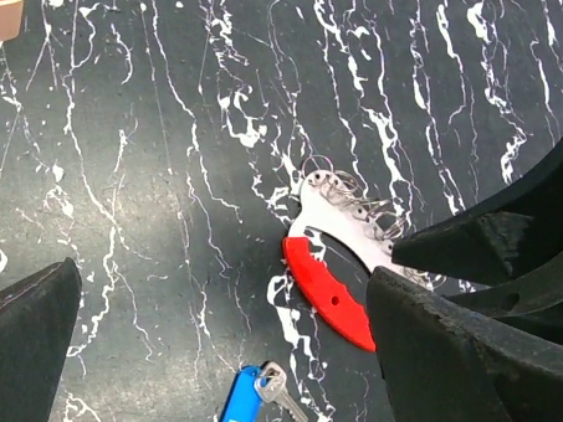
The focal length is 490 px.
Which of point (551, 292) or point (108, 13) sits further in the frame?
point (108, 13)

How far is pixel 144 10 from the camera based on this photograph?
316mm

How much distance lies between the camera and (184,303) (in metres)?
0.301

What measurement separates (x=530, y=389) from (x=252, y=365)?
263 millimetres

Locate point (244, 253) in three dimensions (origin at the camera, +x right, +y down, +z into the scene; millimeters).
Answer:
(-26, 29, 330)

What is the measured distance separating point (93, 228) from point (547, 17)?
0.556 metres

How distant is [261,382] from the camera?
318 millimetres

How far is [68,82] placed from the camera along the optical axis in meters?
0.282

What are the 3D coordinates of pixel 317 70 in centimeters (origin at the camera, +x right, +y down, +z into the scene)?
(2.8, -11.1, 38.8)

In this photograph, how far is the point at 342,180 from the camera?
38.5 centimetres

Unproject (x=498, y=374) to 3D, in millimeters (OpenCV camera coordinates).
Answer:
(34, 26, 81)

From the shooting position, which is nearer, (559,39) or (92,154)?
(92,154)

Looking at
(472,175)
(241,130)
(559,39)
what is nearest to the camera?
(241,130)

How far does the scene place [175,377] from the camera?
0.956 ft

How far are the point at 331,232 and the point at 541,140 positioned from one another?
30.0cm

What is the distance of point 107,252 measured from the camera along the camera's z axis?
0.919 ft

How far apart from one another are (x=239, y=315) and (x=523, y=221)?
174 mm

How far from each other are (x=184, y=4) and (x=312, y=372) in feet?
0.894

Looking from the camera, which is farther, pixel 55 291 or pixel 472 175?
pixel 472 175

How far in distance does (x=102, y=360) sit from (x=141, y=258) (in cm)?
6.3

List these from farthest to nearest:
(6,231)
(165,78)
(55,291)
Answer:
(165,78)
(6,231)
(55,291)

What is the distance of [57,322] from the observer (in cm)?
12.5

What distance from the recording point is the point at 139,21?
313 mm
